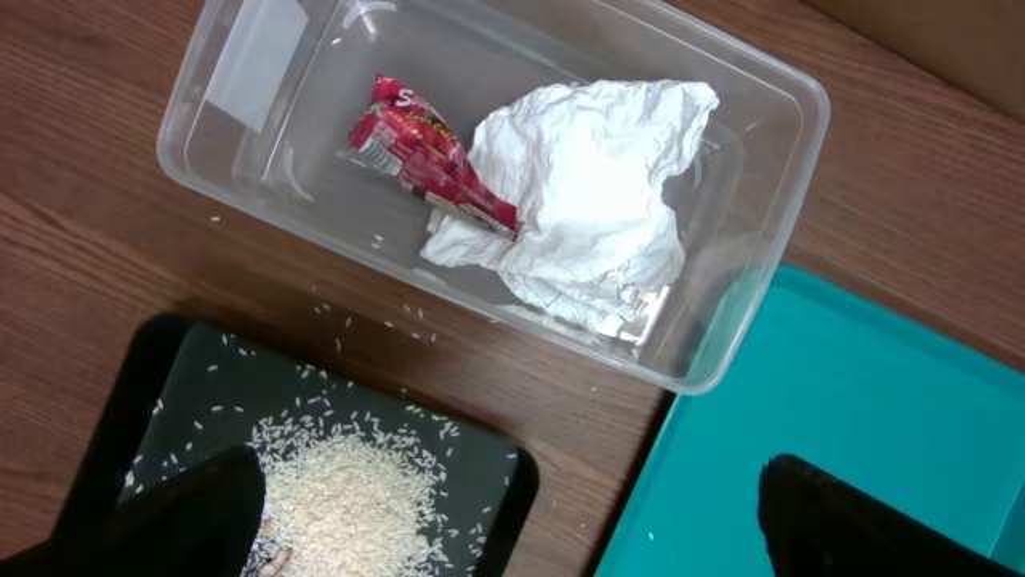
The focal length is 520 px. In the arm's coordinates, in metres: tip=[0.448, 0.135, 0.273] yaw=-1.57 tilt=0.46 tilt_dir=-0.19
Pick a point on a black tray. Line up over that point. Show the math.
Black tray: pixel (180, 347)
Going straight down, the gripper lands at: (477, 334)
Gap right in the picture ~ -0.203 m
Gap up in the picture ~ -0.008 m
Picture right, in the arm's axes = (cos(yaw), sin(yaw)) = (cos(-1.57), sin(-1.57)) = (0.001, -1.000)
Picture up, in the arm's axes = (-sin(yaw), cos(yaw)) = (1.000, 0.001)
Move = gap right * picture right + gap up * picture up = -0.203 * (0.001, -1.000) + (-0.008) * (1.000, 0.001) = (-0.008, 0.203) m
Target = tip + move = (0.448, 0.135) + (-0.008, 0.203) = (0.440, 0.338) m
Distance to move = sqrt((-0.008)**2 + 0.203**2) = 0.203 m
Already lined up (within 0.02 m)? 0.203 >= 0.02, so no
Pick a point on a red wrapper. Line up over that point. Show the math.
Red wrapper: pixel (404, 138)
Going straight down, the gripper lands at: (477, 334)
Gap right in the picture ~ -0.049 m
Gap up in the picture ~ 0.132 m
Picture right, in the arm's axes = (cos(yaw), sin(yaw)) = (cos(-1.57), sin(-1.57)) = (0.001, -1.000)
Picture up, in the arm's axes = (-sin(yaw), cos(yaw)) = (1.000, 0.001)
Move = gap right * picture right + gap up * picture up = -0.049 * (0.001, -1.000) + 0.132 * (1.000, 0.001) = (0.132, 0.049) m
Target = tip + move = (0.448, 0.135) + (0.132, 0.049) = (0.580, 0.184) m
Distance to move = sqrt(0.132**2 + 0.049**2) = 0.141 m
Already lined up (within 0.02 m)? 0.141 >= 0.02, so no
